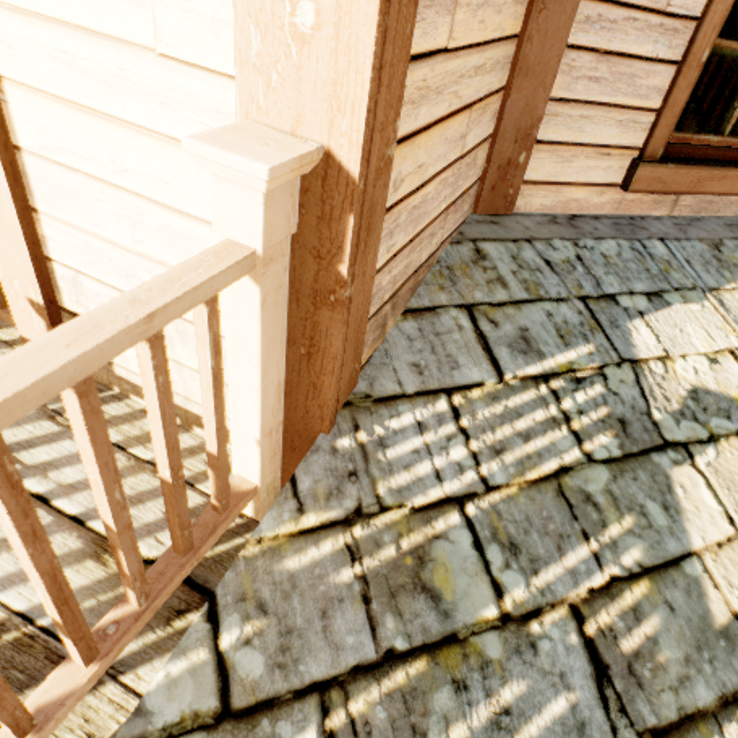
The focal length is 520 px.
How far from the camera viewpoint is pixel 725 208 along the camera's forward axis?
2535mm

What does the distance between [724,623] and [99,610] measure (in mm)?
1577

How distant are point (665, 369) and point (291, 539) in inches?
56.9

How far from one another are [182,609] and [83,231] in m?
1.01

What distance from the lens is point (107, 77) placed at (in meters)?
1.12

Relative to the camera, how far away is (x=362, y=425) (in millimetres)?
1434

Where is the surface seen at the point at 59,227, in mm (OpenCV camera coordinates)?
(-847, -393, 1488)

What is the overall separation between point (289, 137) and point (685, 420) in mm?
1557

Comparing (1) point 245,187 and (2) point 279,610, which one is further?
(2) point 279,610

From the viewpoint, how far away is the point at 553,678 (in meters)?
1.18

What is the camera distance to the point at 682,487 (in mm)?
1541

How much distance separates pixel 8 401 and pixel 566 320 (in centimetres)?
168

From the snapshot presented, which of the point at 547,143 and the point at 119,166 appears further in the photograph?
the point at 547,143

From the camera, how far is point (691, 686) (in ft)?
4.01

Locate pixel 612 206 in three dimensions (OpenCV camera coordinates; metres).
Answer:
(1.13, -0.76, 2.30)

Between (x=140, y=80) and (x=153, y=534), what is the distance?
3.66 feet

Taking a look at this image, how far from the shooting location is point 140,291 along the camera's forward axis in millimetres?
824

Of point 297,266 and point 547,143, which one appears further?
point 547,143

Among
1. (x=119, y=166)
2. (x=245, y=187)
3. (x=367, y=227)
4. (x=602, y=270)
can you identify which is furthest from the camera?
(x=602, y=270)

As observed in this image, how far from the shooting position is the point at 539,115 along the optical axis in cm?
185

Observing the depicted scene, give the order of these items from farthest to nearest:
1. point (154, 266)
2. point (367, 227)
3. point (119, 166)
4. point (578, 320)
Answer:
point (578, 320) → point (154, 266) → point (119, 166) → point (367, 227)

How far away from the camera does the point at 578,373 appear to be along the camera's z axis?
1711mm

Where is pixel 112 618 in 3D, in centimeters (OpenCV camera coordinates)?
(-52, 51, 114)
